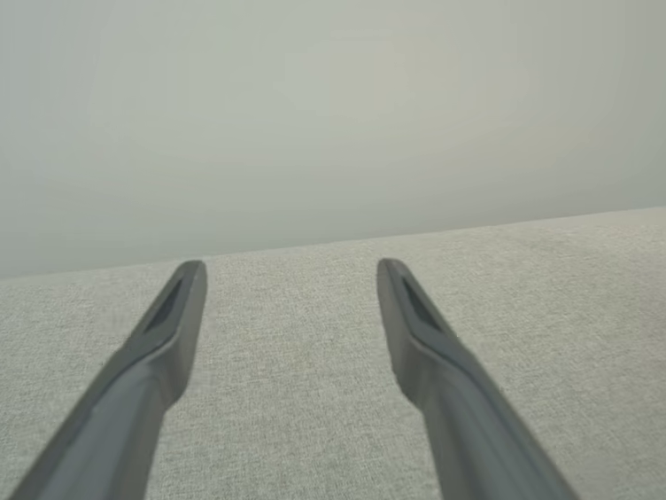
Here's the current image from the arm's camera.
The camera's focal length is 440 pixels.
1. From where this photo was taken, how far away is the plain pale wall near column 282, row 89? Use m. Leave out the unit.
0.527
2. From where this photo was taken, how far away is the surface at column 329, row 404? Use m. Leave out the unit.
0.235
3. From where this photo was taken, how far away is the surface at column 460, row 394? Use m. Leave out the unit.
0.076
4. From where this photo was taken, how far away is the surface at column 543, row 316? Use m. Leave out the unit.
0.315
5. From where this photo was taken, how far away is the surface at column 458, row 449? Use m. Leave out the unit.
0.071
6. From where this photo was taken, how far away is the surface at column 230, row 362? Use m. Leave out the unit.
0.257
